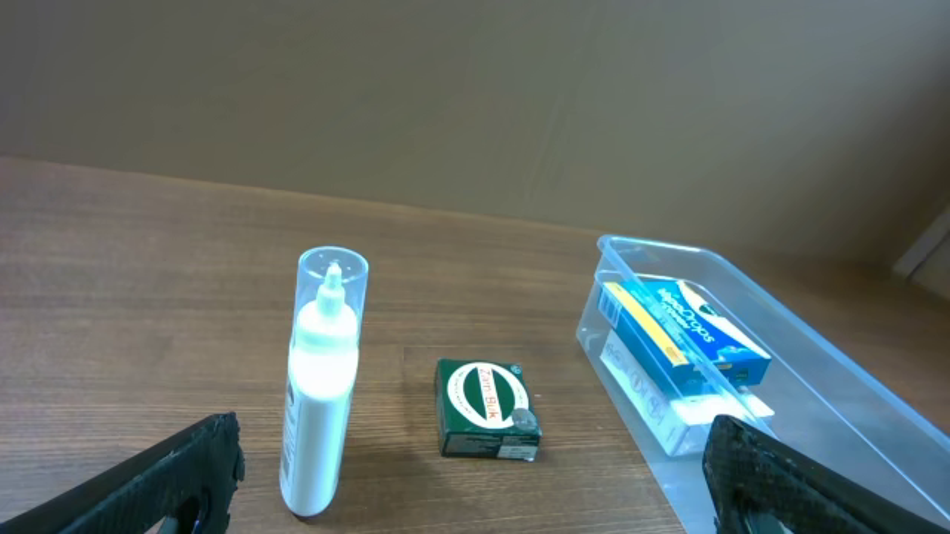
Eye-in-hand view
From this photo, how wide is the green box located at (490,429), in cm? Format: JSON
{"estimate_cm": 6.2}
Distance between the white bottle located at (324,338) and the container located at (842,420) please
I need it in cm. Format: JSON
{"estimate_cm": 33.8}
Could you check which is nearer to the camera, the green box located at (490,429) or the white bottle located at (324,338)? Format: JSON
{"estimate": "white bottle"}
